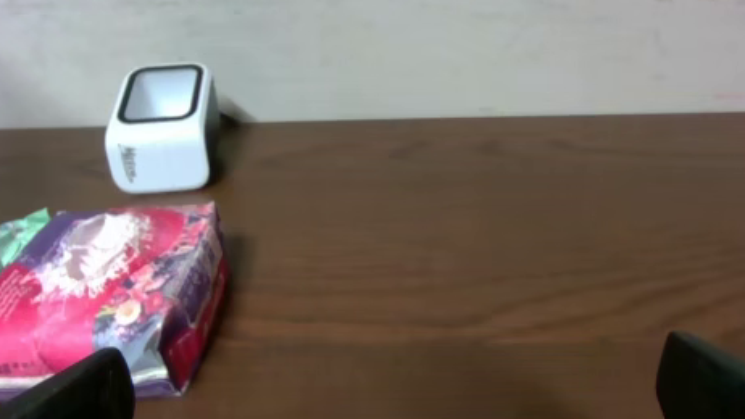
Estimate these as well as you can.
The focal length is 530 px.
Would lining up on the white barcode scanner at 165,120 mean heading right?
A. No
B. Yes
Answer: A.
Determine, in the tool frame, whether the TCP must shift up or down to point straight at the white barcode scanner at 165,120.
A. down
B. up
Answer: A.
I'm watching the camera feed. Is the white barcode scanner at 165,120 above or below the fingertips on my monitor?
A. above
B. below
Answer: A.
